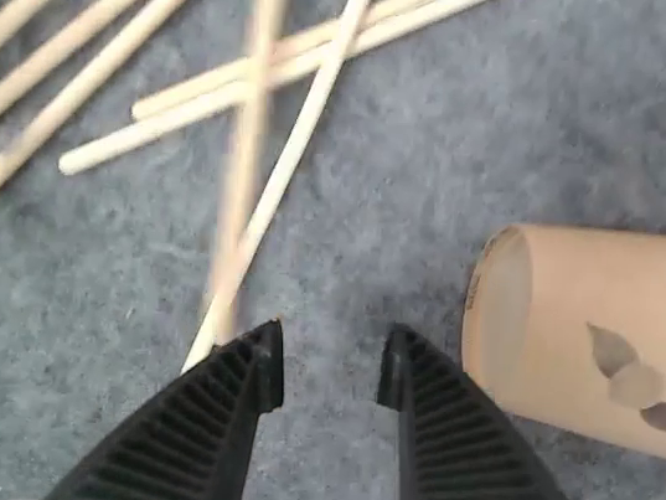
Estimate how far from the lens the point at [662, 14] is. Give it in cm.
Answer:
19.1 centimetres
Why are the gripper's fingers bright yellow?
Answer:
They aren't yellow; they're black.
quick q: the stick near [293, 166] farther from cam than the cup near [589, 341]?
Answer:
Yes
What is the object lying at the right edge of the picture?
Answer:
A tan paper cup on its side
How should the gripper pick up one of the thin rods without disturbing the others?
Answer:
Pinch across its width at an uncrossed part, then lift slowly.
